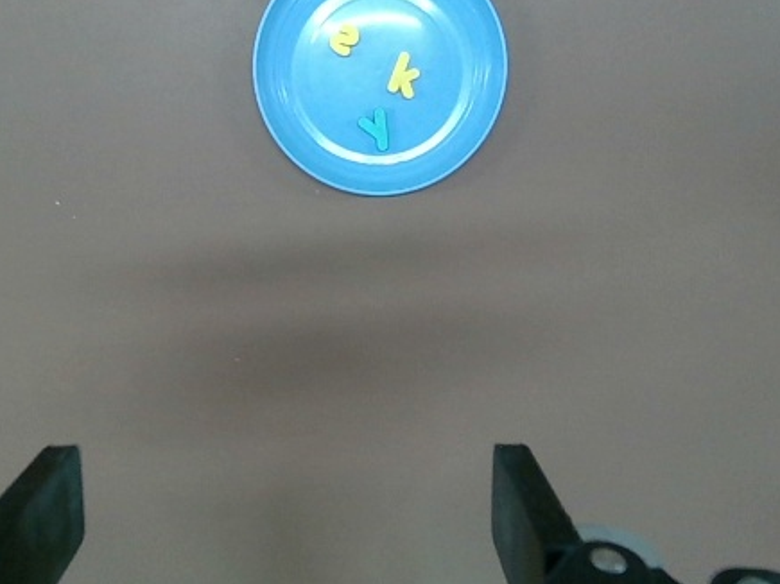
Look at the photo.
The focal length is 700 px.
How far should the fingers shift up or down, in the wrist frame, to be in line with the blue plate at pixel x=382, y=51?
About 14.4 centimeters up.

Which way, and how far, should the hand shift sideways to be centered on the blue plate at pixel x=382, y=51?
Just about 4.9 centimeters right.

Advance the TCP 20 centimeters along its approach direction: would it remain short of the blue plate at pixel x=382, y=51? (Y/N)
Y.

